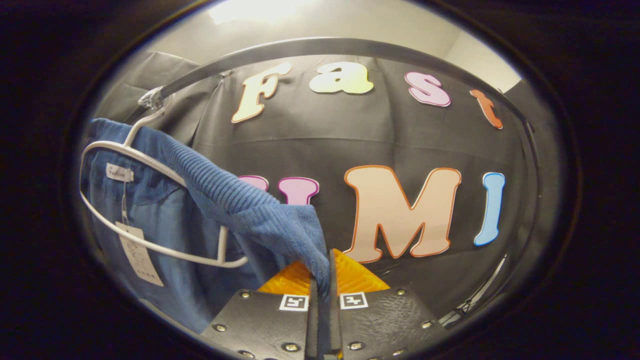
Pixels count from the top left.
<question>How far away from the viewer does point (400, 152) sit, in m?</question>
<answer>0.410 m</answer>
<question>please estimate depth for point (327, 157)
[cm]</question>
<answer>44.4 cm</answer>
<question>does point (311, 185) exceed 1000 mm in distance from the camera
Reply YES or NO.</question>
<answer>NO</answer>
